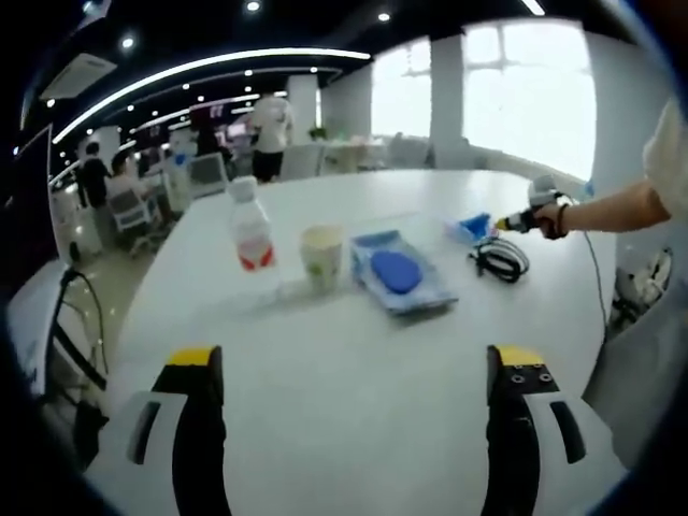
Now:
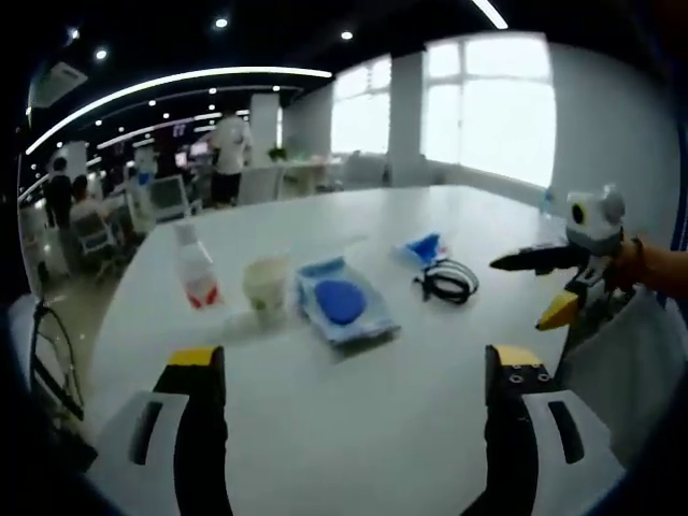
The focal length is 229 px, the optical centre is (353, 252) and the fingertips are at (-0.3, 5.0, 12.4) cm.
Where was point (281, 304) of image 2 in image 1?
[336, 272]
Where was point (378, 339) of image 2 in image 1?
[436, 310]
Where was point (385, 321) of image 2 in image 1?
[442, 294]
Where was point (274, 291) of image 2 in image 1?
[331, 258]
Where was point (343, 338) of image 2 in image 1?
[402, 307]
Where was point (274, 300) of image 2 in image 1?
[331, 266]
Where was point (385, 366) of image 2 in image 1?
[443, 336]
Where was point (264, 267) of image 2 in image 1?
[321, 233]
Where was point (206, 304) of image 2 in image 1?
[260, 266]
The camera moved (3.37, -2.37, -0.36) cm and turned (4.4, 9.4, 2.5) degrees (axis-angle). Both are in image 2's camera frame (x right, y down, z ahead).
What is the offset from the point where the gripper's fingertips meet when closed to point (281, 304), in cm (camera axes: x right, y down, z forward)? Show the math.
In image 1: (336, 272)
Lens distortion: too large to triangulate
Depth by eye ≈ 31.7 cm
Right of the camera ≈ -10.5 cm
Down from the camera ≈ 7.7 cm
Offset = (right, down, depth) - fingertips = (-10.5, 7.7, 31.7) - (-0.3, 5.0, 12.4) = (-10.2, 2.7, 19.3) cm
Between the fingers? no
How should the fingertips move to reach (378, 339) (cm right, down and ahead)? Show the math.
In image 1: (436, 310)
Lens distortion: too large to triangulate
Depth by eye ≈ 30.4 cm
Right of the camera ≈ 3.6 cm
Down from the camera ≈ 12.2 cm
Offset = (right, down, depth) - fingertips = (3.6, 12.2, 30.4) - (-0.3, 5.0, 12.4) = (3.9, 7.2, 18.0) cm
Between the fingers? no
